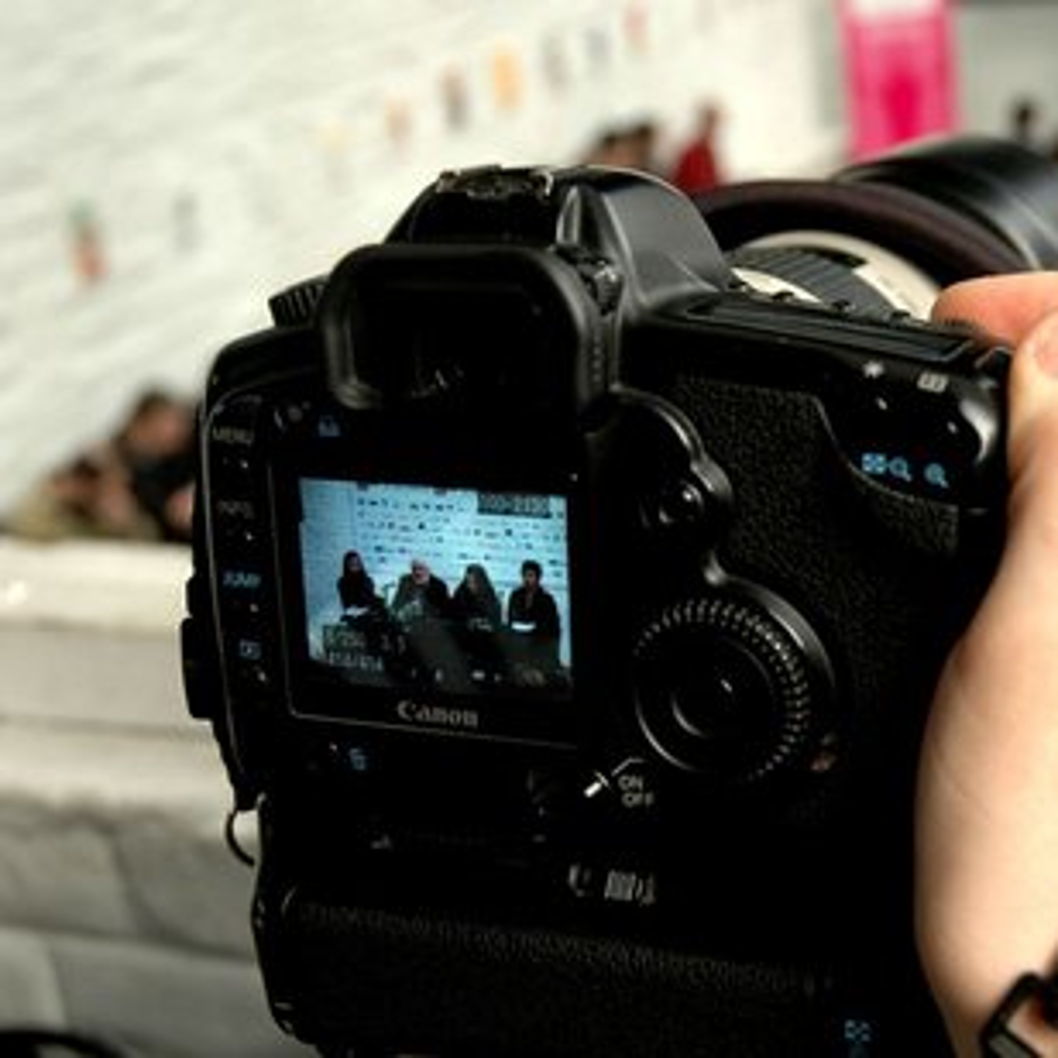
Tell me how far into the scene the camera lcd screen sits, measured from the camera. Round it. 20 inches
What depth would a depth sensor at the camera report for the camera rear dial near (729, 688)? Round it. 19 inches
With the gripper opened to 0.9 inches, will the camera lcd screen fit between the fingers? no
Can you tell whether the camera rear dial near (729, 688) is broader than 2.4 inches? no
